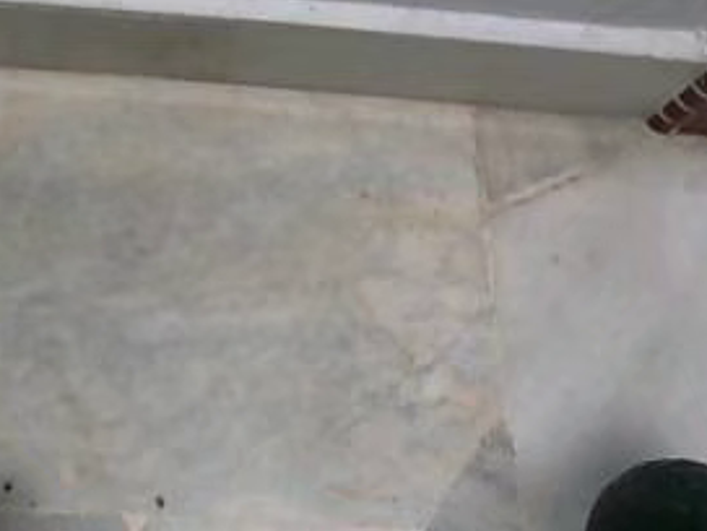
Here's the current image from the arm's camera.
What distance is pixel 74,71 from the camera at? 713 millimeters
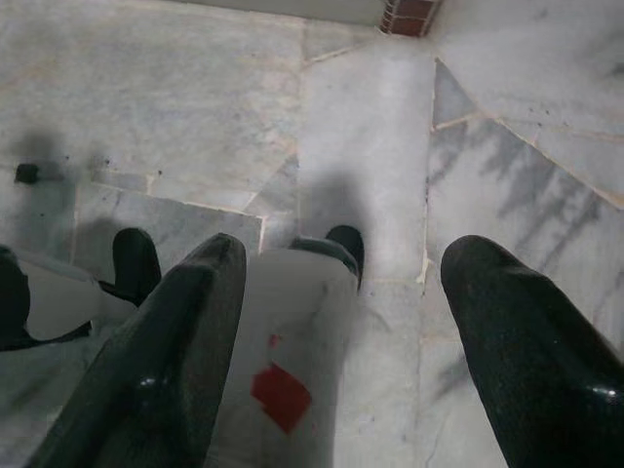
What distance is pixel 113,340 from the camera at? 60 millimeters
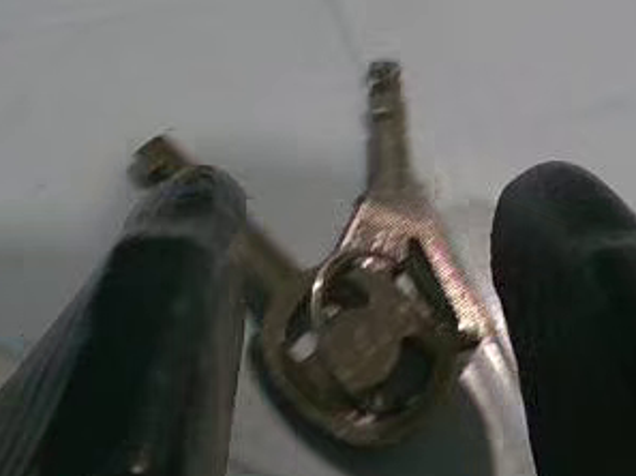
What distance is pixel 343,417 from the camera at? 112 millimeters
